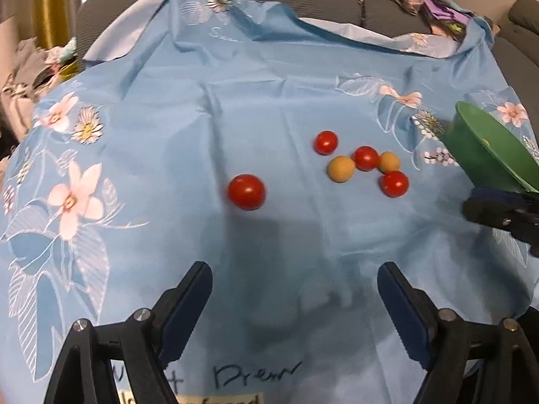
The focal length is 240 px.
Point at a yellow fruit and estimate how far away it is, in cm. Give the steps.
Position in the image: (340, 169)
Opposite edges: (334, 181), (347, 156)
Size in the image = sqrt((347 - 334)**2 + (181 - 156)**2) = 28 px
Actual size ~ 2.8 cm
Depth = focal length * actual size / size in the image = 240 * 2.8 / 28 = 24.0 cm
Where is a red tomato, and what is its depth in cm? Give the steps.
Position in the image: (245, 190)
Opposite edges: (228, 192), (265, 192)
Size in the image = 265 - 228 = 37 px
Actual size ~ 3.1 cm
Depth = focal length * actual size / size in the image = 240 * 3.1 / 37 = 20.1 cm
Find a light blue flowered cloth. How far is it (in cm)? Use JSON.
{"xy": [294, 362], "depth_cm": 12.6}
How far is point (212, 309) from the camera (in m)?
0.146
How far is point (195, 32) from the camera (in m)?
0.384
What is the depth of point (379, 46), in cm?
55.1
